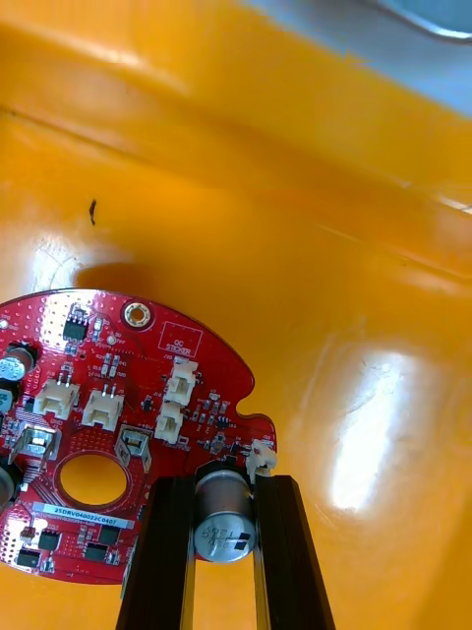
Give me the depth of the round red circuit board at pixel column 118, row 433. Answer in cm. Answer in a sentence. Seen from the camera, the round red circuit board at pixel column 118, row 433 lies at a depth of 10.7 cm.
Work out how far the spot at column 321, row 447 is from the round red circuit board at pixel column 118, row 433. Answer in cm. Answer in a sentence. The vector from the spot at column 321, row 447 to the round red circuit board at pixel column 118, row 433 has a length of 8.2 cm.
Camera-to-spot at column 416, row 44 range in cm? Answer in a sentence. The spot at column 416, row 44 has a depth from the camera of 12.3 cm.
How far is the spot at column 321, row 447 from me, looking through this camera in cm? Answer in a sentence. The spot at column 321, row 447 is at a depth of 15.1 cm.
How far is the spot at column 95, row 374 from me, looking through this camera in cm? Answer in a sentence. Along the camera's viewing axis, the spot at column 95, row 374 is 10.3 cm out.
is the spot at column 156, row 57 closer than 8.1 cm to the camera No
How far does the spot at column 399, row 82 lie from the point of view of this shot in cm? Answer in a sentence. Along the camera's viewing axis, the spot at column 399, row 82 is 12.6 cm out.
